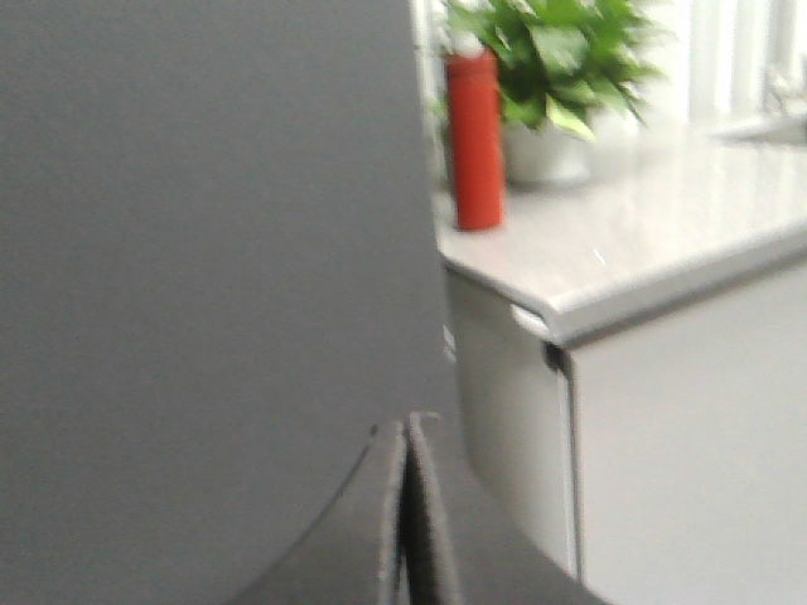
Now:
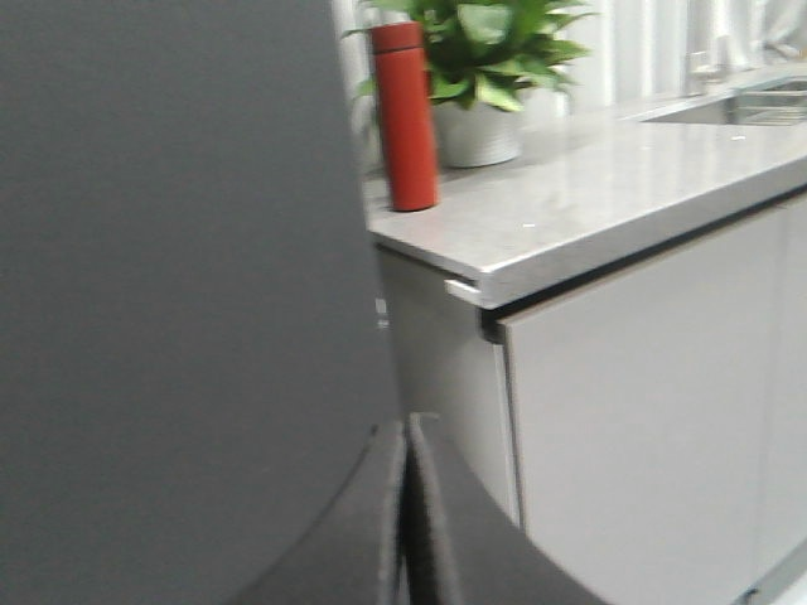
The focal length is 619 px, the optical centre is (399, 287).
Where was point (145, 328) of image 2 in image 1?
[236, 365]
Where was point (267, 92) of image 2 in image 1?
[354, 146]
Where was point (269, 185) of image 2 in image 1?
[351, 232]
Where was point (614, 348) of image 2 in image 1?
[681, 380]
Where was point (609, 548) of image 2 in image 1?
[667, 579]
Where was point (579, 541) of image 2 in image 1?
[636, 571]
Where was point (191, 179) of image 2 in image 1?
[281, 229]
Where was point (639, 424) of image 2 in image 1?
[704, 456]
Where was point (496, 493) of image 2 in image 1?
[554, 519]
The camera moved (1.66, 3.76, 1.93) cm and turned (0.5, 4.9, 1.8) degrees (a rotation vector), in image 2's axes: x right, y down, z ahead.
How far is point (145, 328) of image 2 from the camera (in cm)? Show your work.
In image 1: (236, 365)
Lens distortion: small
With the camera's turn undone = (236, 365) rotated by (-0.5, -4.9, -1.8) degrees = (180, 379)
Parallax in y = 379 - 328 = 51 px
Pixels from centre = 379 - 287 = 92 px
Depth = (focal length × move down - pixels from centre × move ahead) / parallax = (619 × 3.76 - 92 × 1.93) / 51 = (2327.44 - 177.56) / 51 = 2149.88 / 51 = 42.2 cm
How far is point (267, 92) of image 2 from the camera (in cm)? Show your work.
In image 1: (354, 146)
Lens distortion: small
With the camera's turn undone = (354, 146) rotated by (-0.5, -4.9, -1.8) degrees = (296, 153)
Parallax in y = 153 - 92 = 61 px
Pixels from centre = 153 - 287 = -134 px
Depth = (focal length × move down - pixels from centre × move ahead) / parallax = (619 × 3.76 - (-134) × 1.93) / 61 = (2327.44 - (-258.62)) / 61 = 2586.06 / 61 = 42.4 cm
